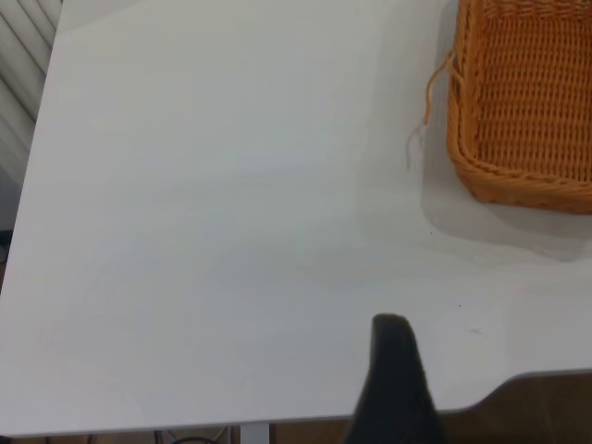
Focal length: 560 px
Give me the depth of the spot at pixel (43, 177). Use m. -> 0.565 metres.
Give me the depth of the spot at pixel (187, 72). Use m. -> 0.615 metres.
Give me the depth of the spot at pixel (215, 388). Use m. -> 0.464 metres.
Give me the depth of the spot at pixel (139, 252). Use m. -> 0.521 metres.
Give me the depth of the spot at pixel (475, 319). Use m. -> 0.478 metres.
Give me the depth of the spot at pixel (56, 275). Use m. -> 0.516 metres.
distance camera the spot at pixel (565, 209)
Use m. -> 0.504 metres.
